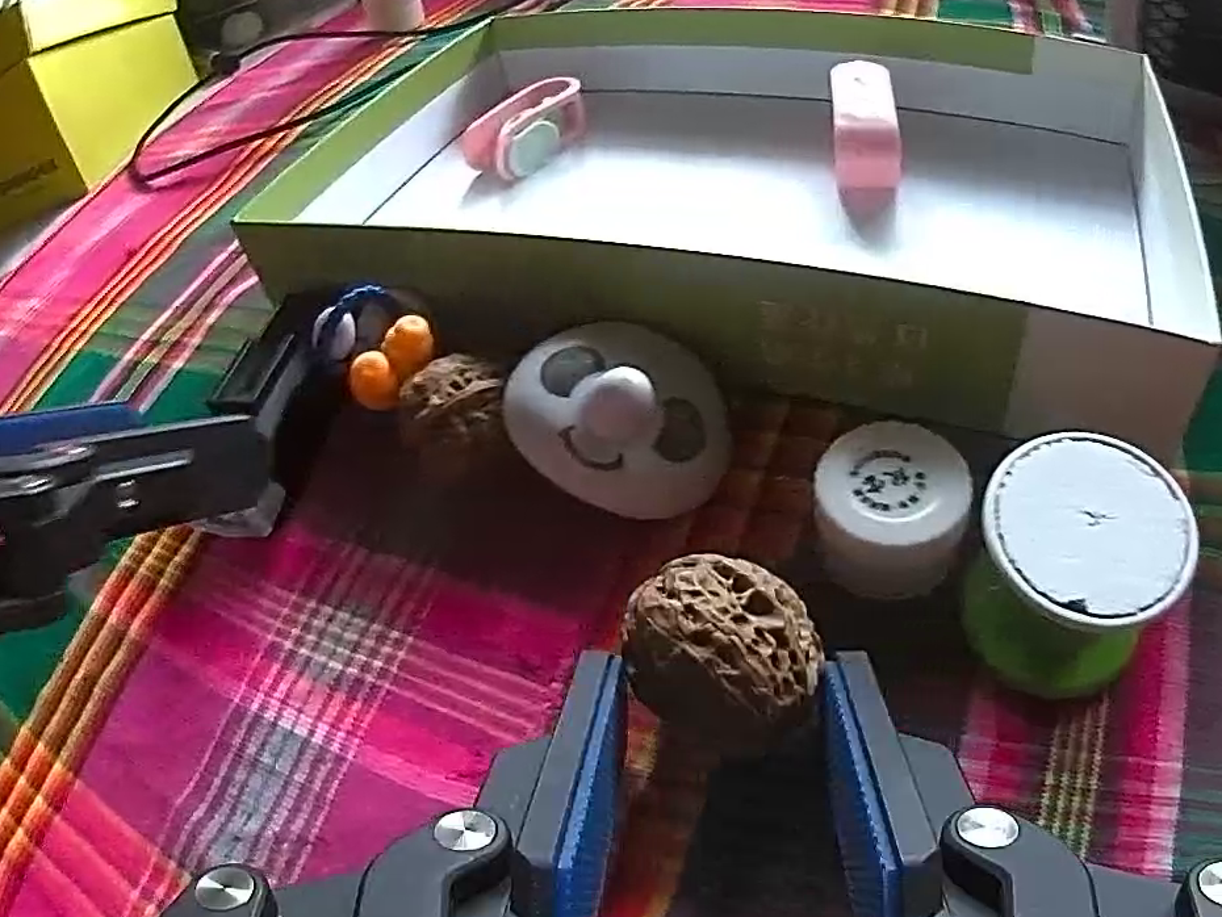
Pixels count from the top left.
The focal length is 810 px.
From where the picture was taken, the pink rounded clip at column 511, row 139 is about 9 in away.
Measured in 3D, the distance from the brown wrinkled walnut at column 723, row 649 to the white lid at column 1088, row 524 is 2 in.
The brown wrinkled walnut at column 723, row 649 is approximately 1 in in width.
